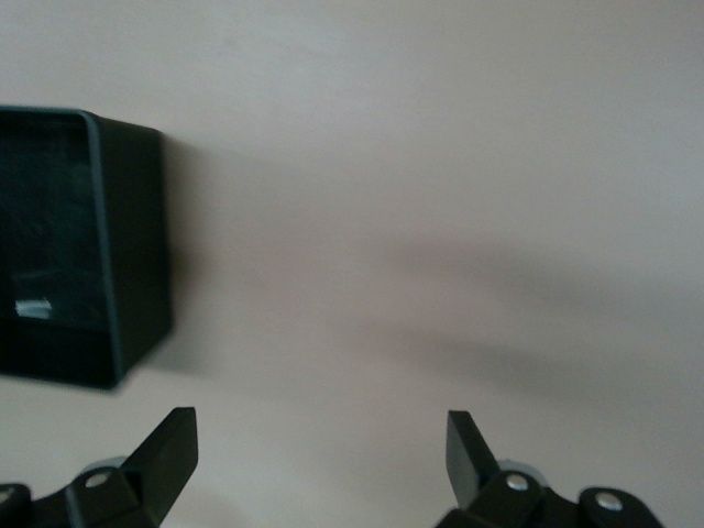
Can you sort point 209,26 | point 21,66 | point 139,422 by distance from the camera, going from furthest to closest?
1. point 139,422
2. point 21,66
3. point 209,26

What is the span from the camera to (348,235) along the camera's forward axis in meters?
0.406

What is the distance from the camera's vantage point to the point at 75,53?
40.4 cm

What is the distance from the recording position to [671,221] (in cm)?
36.1

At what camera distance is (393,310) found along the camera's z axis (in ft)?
1.367

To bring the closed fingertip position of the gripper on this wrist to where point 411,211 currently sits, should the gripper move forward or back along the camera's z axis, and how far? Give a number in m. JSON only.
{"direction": "forward", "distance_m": 0.228}

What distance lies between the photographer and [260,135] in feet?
1.299

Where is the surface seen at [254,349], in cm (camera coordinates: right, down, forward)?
(-10.6, 8.8, 44.9)

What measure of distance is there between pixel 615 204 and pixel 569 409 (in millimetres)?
201

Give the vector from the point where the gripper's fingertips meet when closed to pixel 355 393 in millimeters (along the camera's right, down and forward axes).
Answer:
(12, 73, 280)

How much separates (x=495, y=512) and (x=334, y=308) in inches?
13.20

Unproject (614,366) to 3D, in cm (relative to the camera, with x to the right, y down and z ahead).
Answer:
(24.4, 9.5, 39.7)

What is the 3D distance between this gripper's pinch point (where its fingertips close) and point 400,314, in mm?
259

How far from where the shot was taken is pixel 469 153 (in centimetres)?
37.2

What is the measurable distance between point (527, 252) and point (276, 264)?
0.237 meters

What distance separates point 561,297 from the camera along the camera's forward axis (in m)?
0.390

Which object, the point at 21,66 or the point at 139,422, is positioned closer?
the point at 21,66

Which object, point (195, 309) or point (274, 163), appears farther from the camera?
point (195, 309)

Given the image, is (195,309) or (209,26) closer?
(209,26)

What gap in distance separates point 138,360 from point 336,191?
239 mm

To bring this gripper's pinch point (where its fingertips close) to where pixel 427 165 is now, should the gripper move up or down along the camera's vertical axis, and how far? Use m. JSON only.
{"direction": "up", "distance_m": 0.149}

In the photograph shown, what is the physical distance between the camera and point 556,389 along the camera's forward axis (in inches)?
16.16

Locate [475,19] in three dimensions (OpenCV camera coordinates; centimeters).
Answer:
(9.9, -20.3, 34.7)

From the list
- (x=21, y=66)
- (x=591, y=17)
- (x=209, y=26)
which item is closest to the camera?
(x=591, y=17)

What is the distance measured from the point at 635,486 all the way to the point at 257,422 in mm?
394

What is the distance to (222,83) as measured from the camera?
38.9 cm

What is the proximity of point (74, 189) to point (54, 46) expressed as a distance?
0.444 feet
